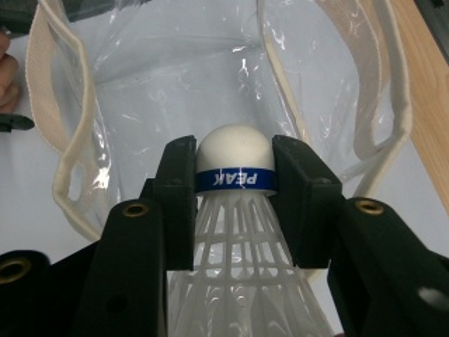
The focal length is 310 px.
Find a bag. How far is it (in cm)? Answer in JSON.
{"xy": [164, 69], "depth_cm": 38.0}
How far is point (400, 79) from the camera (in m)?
0.148
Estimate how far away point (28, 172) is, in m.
0.361
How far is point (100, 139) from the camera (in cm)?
36.6
